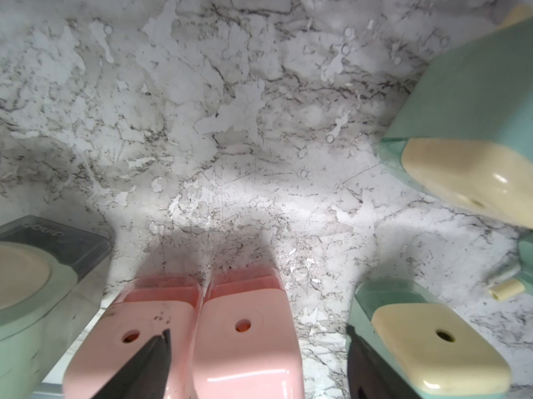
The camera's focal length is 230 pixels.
Give the lateral move that would center the gripper on the half-hidden green sharpener @ column 5, row 293. -> Left by 9.9 cm.
Tell me the along-axis distance from the gripper's tips to the half-hidden green sharpener @ column 5, row 293. -> 0.8 cm.
If I want the fingers aimed exactly at the pink pencil sharpener @ column 248, row 378, how do I shift them without going forward? -> Left by 0.2 cm, then down by 2.0 cm.
